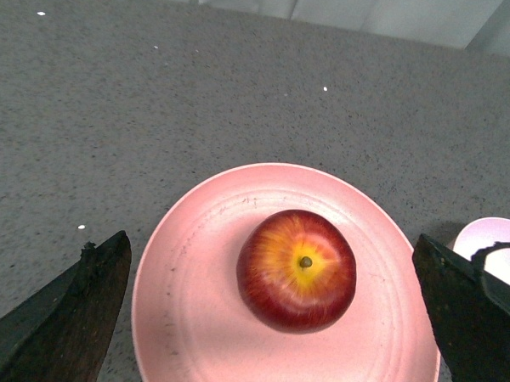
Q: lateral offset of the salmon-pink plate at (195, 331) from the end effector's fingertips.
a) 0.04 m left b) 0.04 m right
a) 0.04 m left
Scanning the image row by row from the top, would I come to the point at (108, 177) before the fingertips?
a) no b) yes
b) yes
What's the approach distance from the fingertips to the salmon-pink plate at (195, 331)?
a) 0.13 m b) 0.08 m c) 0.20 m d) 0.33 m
b) 0.08 m
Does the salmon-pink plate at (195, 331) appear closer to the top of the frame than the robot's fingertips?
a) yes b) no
b) no
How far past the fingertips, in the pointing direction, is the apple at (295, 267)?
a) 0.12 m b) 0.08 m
b) 0.08 m
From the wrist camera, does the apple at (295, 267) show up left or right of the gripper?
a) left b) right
b) right
